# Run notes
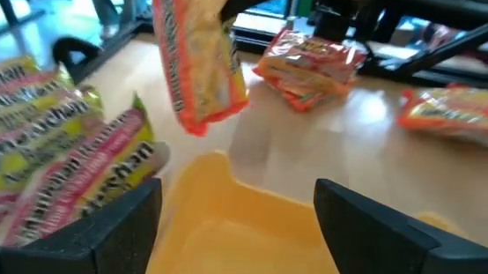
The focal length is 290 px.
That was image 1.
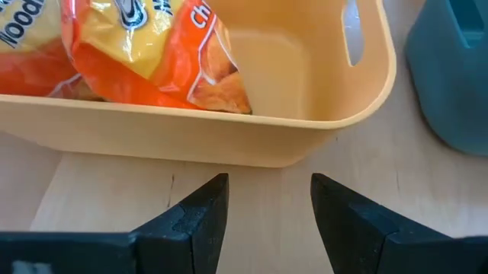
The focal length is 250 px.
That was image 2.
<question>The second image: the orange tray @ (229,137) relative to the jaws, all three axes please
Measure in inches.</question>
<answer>0.6 inches left, 0.9 inches up, 0.2 inches back</answer>
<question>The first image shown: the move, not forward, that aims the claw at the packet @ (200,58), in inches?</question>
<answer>0.7 inches left, 1.5 inches up</answer>
